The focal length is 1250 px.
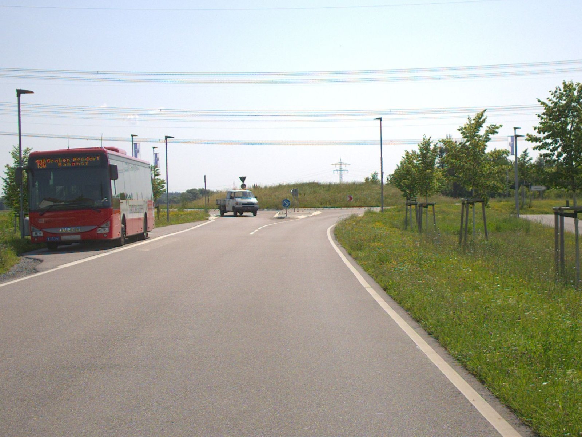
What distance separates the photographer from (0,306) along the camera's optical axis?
1721cm

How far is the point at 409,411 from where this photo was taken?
880 cm

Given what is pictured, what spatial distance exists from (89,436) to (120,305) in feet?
30.6

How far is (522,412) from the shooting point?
8738mm

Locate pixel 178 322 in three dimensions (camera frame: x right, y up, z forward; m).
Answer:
(-1.35, -1.23, 15.00)

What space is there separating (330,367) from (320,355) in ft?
2.61

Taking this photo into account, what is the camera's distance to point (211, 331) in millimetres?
13976

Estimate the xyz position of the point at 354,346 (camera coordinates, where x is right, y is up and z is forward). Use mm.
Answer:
(648, -1294, 12652)

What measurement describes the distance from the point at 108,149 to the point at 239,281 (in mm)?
16207

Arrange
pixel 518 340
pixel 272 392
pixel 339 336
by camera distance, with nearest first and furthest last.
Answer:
1. pixel 272 392
2. pixel 518 340
3. pixel 339 336

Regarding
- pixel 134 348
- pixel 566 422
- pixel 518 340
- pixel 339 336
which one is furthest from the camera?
pixel 339 336

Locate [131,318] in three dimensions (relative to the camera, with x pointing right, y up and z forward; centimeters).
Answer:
(-196, -122, 1537)

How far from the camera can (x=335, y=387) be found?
9.95 meters

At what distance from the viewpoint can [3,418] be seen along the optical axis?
8464 millimetres

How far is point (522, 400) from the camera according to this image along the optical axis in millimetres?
8970

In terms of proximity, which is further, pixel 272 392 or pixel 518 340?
pixel 518 340

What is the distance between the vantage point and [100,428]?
8.25 metres

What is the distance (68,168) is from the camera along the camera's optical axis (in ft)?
122

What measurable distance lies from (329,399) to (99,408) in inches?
67.7

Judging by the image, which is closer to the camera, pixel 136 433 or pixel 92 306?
pixel 136 433

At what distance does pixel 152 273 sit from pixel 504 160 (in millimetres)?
16427

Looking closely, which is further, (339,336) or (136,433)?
(339,336)

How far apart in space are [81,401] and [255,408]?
1293 millimetres
